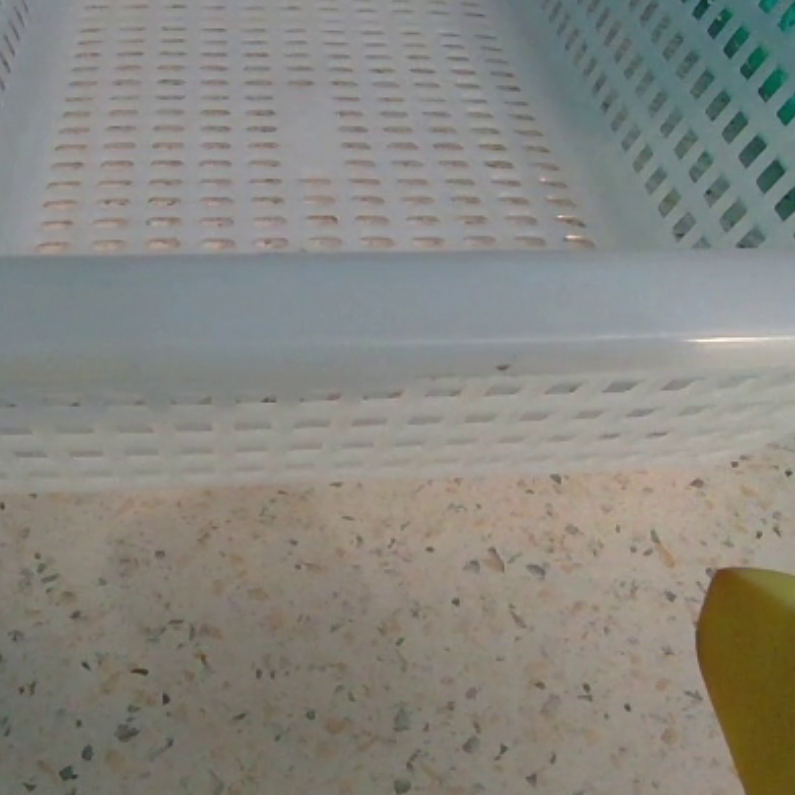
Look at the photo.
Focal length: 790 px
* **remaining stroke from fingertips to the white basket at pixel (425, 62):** 25.1 cm
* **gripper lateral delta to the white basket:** right 4.6 cm
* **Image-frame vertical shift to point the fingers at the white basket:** up
